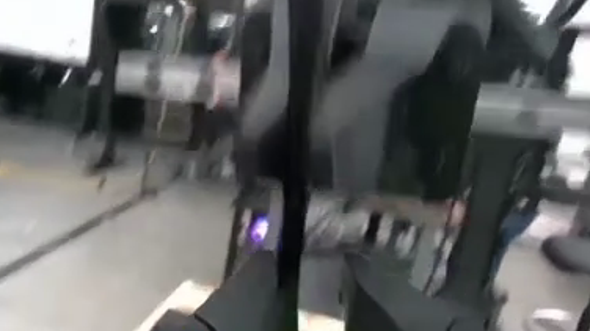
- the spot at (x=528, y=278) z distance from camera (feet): 11.3
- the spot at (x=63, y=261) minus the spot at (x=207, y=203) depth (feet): -4.5
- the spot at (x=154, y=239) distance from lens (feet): 10.0
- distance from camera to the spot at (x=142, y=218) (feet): 10.9
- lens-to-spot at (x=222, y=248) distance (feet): 10.2
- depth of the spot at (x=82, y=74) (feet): 15.9
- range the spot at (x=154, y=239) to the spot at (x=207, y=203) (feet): 3.0
